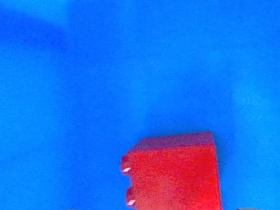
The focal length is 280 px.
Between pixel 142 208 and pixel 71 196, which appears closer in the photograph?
pixel 142 208

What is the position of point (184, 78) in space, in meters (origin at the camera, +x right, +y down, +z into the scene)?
(0.023, -0.014, 0.145)

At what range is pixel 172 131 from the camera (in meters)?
0.148

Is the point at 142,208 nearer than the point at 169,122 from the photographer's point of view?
Yes

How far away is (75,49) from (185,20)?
6.0 centimetres

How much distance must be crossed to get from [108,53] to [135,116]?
0.037 m

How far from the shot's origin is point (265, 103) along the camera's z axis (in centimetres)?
13.8

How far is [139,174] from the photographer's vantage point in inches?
4.77

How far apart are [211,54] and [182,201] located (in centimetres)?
7.3

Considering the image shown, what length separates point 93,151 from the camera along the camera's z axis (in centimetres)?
15.8

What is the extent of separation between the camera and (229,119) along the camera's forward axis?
0.142 metres

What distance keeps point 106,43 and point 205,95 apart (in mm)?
59

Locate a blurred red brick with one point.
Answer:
(174,175)

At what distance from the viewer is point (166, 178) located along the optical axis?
0.119 metres

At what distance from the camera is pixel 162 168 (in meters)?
0.119

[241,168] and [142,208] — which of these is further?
[241,168]

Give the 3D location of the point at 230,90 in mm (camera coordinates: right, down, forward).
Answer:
(46, -7, 141)

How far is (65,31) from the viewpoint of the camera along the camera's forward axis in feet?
0.501
